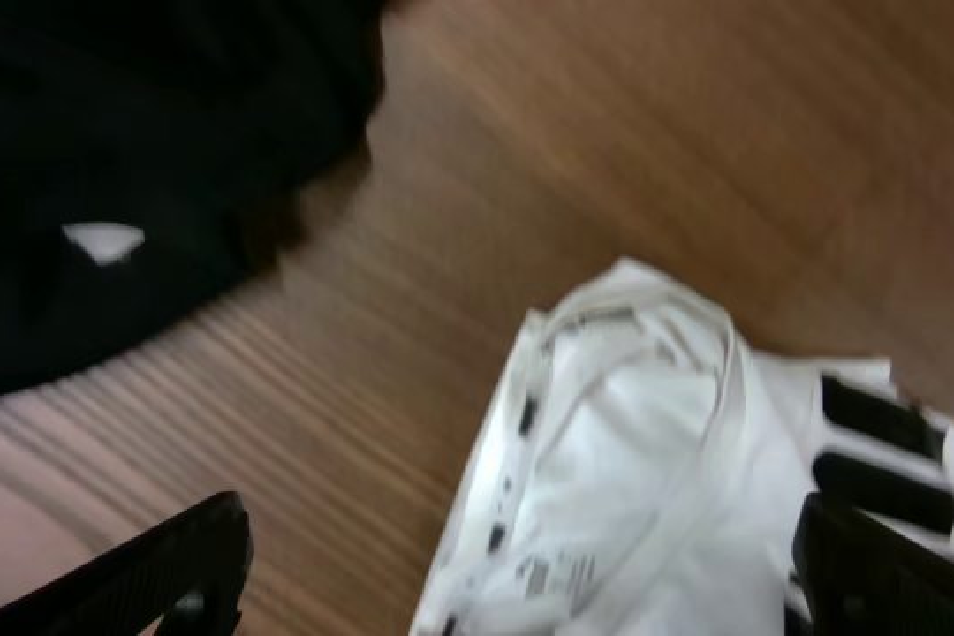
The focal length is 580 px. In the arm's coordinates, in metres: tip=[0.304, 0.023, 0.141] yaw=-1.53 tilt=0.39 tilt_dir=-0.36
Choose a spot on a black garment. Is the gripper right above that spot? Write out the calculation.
Black garment: at (159, 108)
Spot straight below the gripper: (469, 361)
Offset right in the picture ≈ -0.095 m
Offset up in the picture ≈ 0.087 m
Picture right, in the arm's axes = (cos(yaw), sin(yaw)) = (cos(-1.53), sin(-1.53)) = (0.041, -0.999)
Picture up, in the arm's axes = (-sin(yaw), cos(yaw)) = (0.999, 0.041)
Move = offset right × picture right + offset up × picture up = -0.095 × (0.041, -0.999) + 0.087 × (0.999, 0.041) = (0.083, 0.098) m
New position = tip + move = (0.304, 0.023) + (0.083, 0.098) = (0.387, 0.121) m
Length of the move = √(0.083² + 0.098²) = 0.128 m
Lined up (within 0.02 m)? 0.128 ≥ 0.02, so no
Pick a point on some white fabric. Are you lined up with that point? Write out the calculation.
White fabric: at (642, 497)
Spot straight below the gripper: (469, 361)
Offset right in the picture ≈ 0.062 m
Offset up in the picture ≈ -0.045 m
Picture right, in the arm's axes = (cos(yaw), sin(yaw)) = (cos(-1.53), sin(-1.53)) = (0.041, -0.999)
Picture up, in the arm's axes = (-sin(yaw), cos(yaw)) = (0.999, 0.041)
Move = offset right × picture right + offset up × picture up = 0.062 × (0.041, -0.999) + (-0.045) × (0.999, 0.041) = (-0.042, -0.064) m
New position = tip + move = (0.304, 0.023) + (-0.042, -0.064) = (0.262, -0.041) m
Length of the move = √((-0.042)² + (-0.064)²) = 0.077 m
Lined up (within 0.02 m)? 0.077 ≥ 0.02, so no
